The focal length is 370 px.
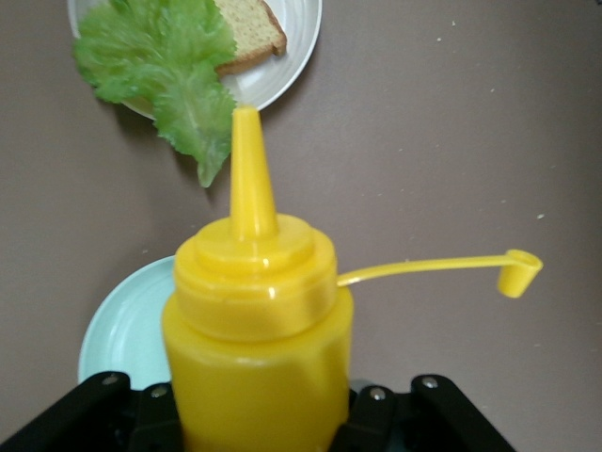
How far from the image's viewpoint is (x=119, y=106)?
0.314m

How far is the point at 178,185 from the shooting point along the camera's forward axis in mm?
315

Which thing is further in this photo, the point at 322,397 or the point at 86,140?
the point at 86,140

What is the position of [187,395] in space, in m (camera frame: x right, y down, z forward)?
(-0.028, 0.040, 0.087)

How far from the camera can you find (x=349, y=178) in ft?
1.043

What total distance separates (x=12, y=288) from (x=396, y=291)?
0.334m

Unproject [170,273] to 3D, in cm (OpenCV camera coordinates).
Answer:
(-11.2, 3.9, 30.6)

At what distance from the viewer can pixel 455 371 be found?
0.320 metres

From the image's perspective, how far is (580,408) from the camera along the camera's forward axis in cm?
32.2

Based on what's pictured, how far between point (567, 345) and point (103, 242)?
0.419 meters

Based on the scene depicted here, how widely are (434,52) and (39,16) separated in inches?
13.48

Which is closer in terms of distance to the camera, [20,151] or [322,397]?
[322,397]

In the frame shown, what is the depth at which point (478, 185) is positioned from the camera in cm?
32.0

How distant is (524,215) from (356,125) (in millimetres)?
168

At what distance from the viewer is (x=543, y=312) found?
32.1cm

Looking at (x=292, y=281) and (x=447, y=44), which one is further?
(x=447, y=44)

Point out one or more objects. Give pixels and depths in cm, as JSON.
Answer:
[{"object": "lettuce", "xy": [159, 56], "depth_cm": 27.0}, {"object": "bottle", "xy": [255, 320], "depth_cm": 7.2}]

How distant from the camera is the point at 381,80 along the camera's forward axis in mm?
318
